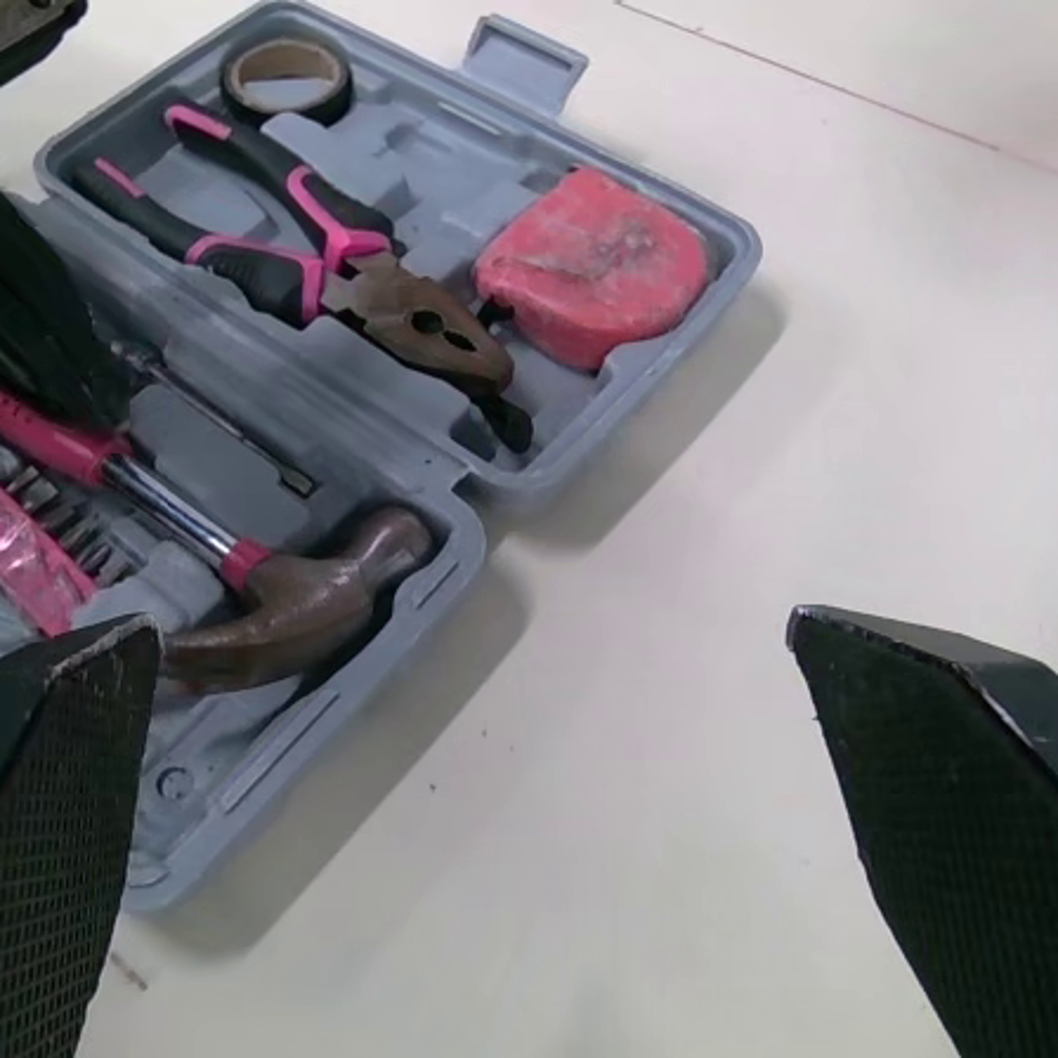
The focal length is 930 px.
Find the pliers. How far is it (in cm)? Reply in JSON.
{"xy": [360, 284], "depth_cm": 26.2}
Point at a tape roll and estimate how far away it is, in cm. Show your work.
Position in the image: (282, 76)
Opposite edges: (220, 81), (350, 81)
Size in the image = 350 - 220 = 130 px
Real size: about 4.4 cm
Depth = focal length * real size / size in the image = 930 * 4.4 / 130 = 31.5 cm
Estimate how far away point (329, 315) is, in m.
0.26
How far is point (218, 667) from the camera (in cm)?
20.0
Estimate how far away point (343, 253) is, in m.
0.27
